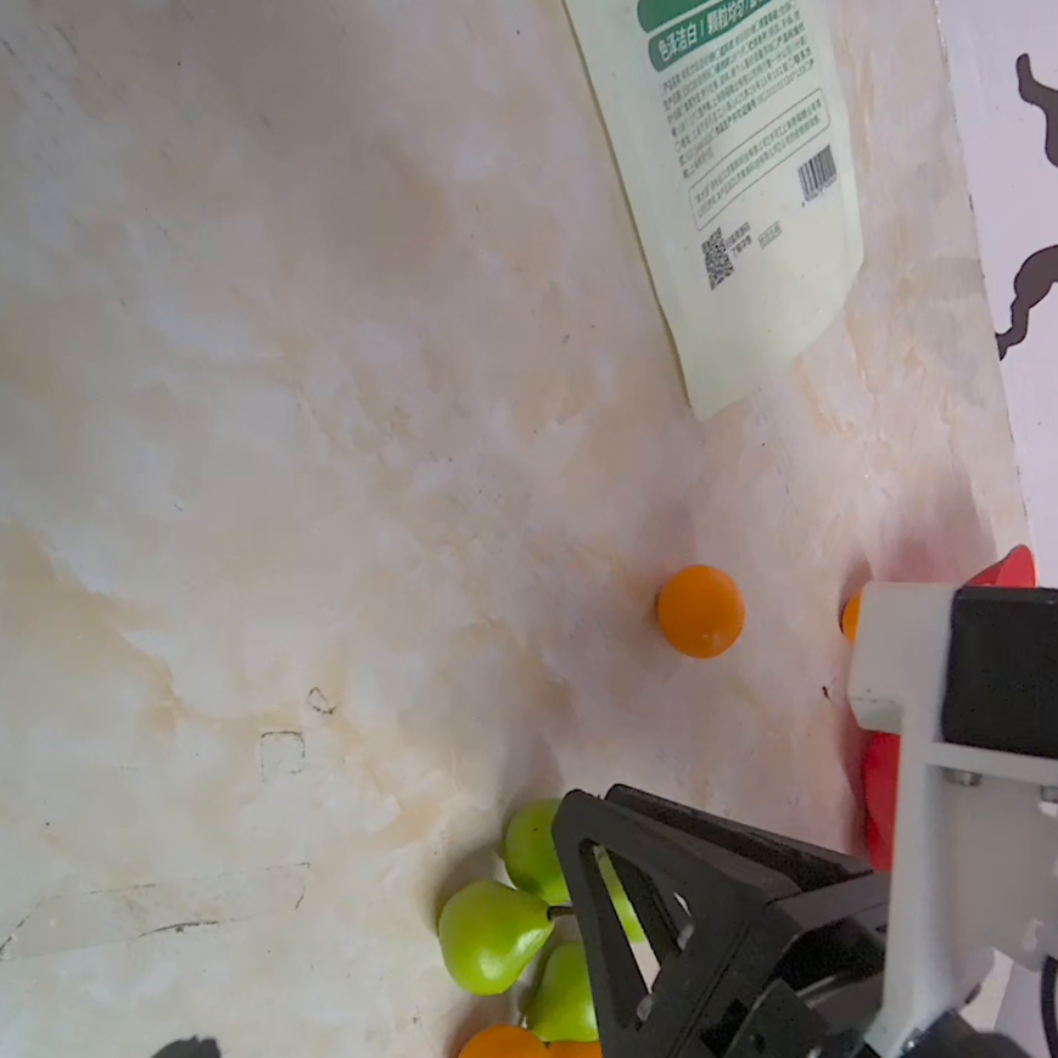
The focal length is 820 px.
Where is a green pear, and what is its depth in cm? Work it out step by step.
Position in the image: (490, 924)
Edge pixels: (447, 902), (528, 963)
Size in the image = sqrt((528 - 447)^2 + (963 - 902)^2) = 101 px
True size ≈ 2.9 cm
Depth = focal length * true size / size in the image = 820 * 2.9 / 101 = 23.5 cm
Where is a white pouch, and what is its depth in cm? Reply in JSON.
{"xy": [693, 6], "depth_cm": 26.9}
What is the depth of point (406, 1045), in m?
0.25
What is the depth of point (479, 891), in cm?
24.8
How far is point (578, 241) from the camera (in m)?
0.26
